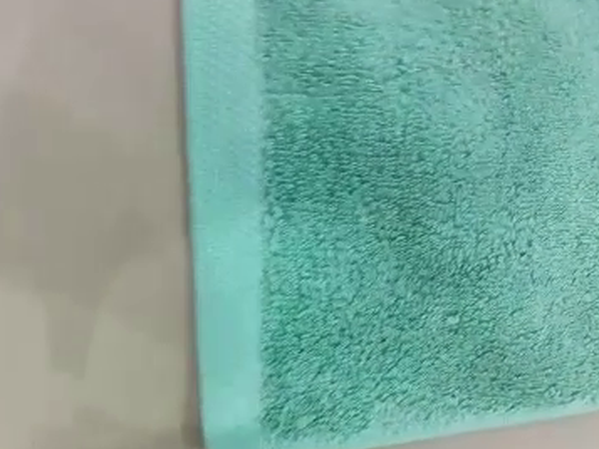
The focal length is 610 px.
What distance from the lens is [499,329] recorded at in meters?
0.187

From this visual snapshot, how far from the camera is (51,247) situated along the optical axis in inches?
5.82

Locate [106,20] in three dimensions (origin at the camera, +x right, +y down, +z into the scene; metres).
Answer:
(-0.046, -0.052, 0.140)

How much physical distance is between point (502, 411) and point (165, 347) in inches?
4.66

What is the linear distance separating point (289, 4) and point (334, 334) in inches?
3.63

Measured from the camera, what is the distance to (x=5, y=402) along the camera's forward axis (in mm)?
153

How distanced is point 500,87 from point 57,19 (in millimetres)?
123

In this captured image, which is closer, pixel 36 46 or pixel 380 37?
pixel 36 46

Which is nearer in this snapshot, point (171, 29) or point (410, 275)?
point (171, 29)

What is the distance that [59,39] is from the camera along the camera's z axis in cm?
13.8

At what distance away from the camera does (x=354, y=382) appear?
17.8cm

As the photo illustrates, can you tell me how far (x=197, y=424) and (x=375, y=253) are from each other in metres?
0.072

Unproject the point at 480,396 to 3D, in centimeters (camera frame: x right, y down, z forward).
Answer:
(6.2, 5.6, 19.3)

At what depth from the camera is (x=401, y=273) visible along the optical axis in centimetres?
17.5

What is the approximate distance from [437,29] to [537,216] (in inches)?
2.60

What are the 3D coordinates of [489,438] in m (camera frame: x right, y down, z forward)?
(0.069, 0.073, 0.200)

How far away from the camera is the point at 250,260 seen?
0.532 ft

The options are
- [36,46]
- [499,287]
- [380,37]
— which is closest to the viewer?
[36,46]

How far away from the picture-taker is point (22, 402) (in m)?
0.154

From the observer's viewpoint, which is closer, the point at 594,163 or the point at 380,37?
the point at 380,37

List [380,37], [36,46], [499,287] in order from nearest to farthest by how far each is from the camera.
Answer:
[36,46] → [380,37] → [499,287]

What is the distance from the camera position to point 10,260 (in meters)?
0.146

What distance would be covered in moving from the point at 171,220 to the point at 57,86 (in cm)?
4.6
